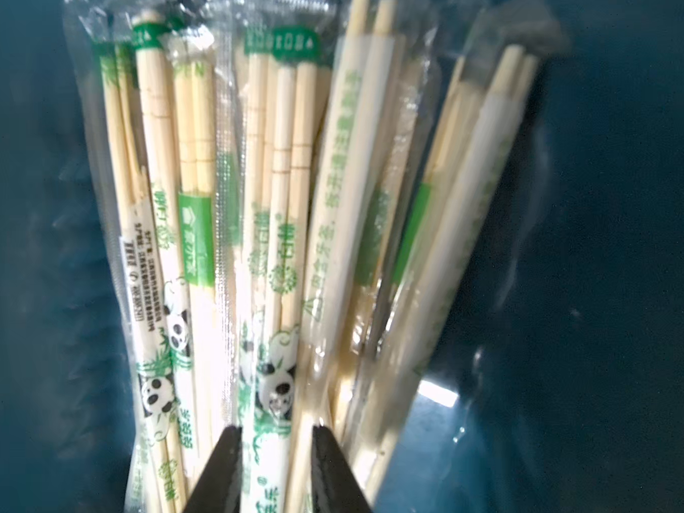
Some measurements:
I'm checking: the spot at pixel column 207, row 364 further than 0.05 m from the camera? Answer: yes
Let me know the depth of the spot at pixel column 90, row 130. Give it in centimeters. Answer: roughly 9.4 cm
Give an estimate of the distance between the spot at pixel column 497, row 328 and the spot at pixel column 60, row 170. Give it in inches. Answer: roughly 5.4 in
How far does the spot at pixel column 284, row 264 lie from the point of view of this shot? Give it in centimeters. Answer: roughly 9.3 cm
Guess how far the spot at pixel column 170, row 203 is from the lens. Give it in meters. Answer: roughly 0.094 m
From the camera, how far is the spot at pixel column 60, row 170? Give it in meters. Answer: roughly 0.093 m
